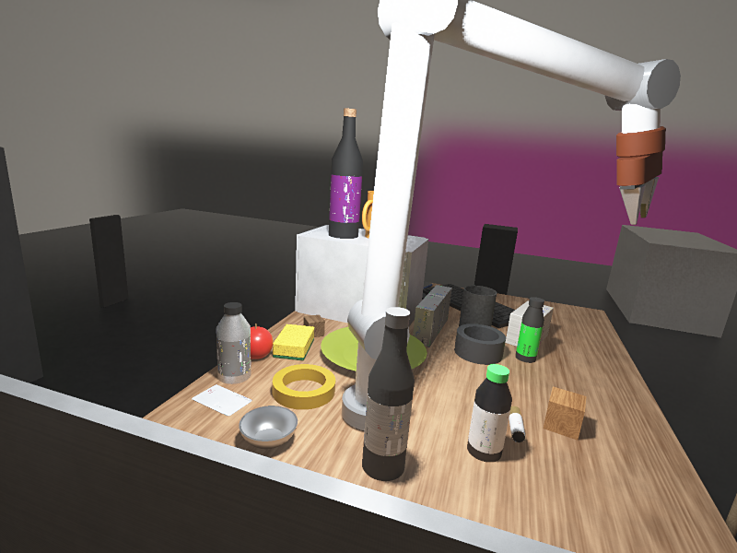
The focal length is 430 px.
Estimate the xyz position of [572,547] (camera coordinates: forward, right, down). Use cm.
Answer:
(49.3, 23.5, 31.2)

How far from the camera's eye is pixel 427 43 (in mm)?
534

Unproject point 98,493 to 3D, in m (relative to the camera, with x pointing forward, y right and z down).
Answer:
(0.407, -0.257, 0.206)

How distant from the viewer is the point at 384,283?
613 mm

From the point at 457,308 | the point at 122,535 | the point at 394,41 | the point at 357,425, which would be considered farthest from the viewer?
the point at 457,308

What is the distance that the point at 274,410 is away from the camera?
66.2cm

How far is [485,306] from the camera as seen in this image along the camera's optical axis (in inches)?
39.40

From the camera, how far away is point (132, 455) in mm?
376

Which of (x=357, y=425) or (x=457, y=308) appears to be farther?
(x=457, y=308)

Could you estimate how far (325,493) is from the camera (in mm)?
321

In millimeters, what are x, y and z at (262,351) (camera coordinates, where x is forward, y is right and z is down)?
(836, -208, 147)

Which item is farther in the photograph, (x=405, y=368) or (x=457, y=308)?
(x=457, y=308)

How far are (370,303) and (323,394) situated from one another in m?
0.198

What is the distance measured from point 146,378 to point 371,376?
6.138 ft

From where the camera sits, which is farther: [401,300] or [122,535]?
[401,300]

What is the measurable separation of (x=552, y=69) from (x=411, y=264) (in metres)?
0.481

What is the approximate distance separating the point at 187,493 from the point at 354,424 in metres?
0.332

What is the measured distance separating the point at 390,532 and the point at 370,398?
0.245 meters

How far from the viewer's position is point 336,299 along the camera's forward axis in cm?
105.9

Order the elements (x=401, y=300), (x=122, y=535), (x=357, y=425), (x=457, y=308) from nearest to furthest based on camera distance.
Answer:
(x=122, y=535) → (x=357, y=425) → (x=401, y=300) → (x=457, y=308)

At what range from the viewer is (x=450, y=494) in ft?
1.826

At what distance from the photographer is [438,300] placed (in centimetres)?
99.9

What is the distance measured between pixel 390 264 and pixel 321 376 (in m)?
0.288
